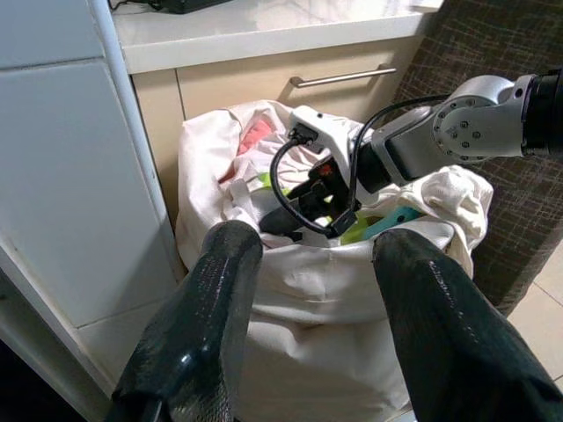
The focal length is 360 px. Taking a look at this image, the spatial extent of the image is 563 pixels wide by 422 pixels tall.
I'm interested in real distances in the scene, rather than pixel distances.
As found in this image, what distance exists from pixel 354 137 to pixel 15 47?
10.01 inches

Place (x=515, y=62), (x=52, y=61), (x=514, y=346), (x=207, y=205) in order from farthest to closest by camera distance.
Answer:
(x=515, y=62) > (x=207, y=205) > (x=52, y=61) > (x=514, y=346)

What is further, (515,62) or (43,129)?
(515,62)

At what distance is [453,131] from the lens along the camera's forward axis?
27.8 centimetres

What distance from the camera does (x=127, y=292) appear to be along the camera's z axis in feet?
1.274

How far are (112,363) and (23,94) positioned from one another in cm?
37.9

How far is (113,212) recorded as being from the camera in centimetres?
31.2

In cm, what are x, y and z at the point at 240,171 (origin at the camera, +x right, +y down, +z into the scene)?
(-5.8, -5.1, 47.6)

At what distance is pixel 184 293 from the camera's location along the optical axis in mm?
66

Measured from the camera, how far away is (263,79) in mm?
567

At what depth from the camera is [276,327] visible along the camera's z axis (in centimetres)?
33.7

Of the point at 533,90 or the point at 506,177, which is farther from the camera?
the point at 506,177

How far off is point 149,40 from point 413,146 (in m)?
0.378

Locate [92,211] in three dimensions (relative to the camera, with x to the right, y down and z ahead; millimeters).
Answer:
(-163, 1, 304)

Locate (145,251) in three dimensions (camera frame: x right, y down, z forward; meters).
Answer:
(-0.140, 0.042, 0.361)

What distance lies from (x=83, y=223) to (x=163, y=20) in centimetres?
38.0

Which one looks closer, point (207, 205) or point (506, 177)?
point (207, 205)

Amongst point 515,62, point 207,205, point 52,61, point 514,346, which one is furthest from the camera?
point 515,62

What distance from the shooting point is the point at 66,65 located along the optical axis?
223 millimetres

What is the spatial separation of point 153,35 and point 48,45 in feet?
1.022

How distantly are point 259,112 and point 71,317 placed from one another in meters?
0.352

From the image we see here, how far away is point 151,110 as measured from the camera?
518 millimetres

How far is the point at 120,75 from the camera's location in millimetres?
238
